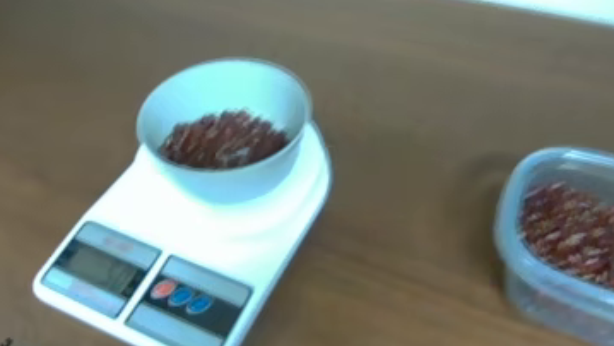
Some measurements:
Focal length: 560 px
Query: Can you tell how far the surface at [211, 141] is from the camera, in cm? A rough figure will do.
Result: 43 centimetres
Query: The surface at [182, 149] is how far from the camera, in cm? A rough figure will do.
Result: 42 centimetres
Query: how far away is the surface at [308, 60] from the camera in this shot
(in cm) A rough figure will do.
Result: 58 centimetres
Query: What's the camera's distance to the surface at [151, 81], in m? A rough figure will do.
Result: 0.57 metres
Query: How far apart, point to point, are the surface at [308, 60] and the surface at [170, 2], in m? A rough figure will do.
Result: 0.21 metres
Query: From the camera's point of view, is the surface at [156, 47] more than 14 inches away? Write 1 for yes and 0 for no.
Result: 1
